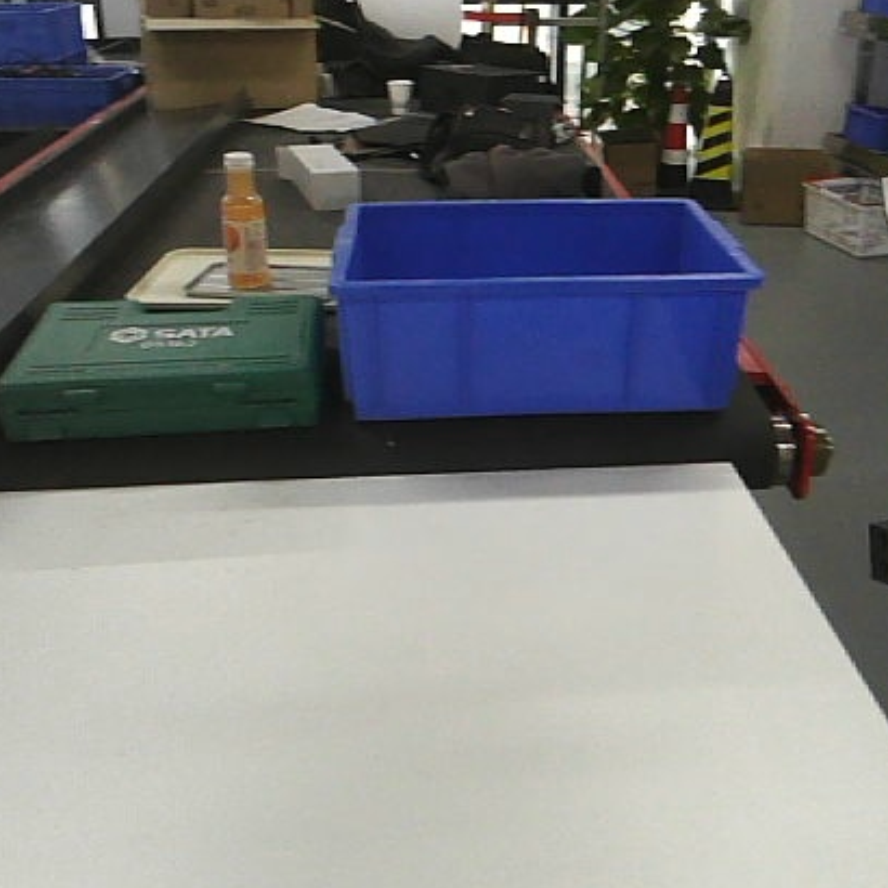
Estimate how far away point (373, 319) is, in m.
1.170
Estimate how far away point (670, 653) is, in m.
0.918
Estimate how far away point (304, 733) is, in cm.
82.9
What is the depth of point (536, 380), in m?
1.211
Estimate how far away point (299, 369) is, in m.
1.194
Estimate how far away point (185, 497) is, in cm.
116.1
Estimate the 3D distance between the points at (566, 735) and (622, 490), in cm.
39.6
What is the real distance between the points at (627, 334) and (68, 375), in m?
0.626
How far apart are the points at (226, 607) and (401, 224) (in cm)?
65.6
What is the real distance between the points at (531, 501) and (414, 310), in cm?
24.1
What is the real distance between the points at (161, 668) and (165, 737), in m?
0.090
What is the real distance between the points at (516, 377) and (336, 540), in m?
0.283
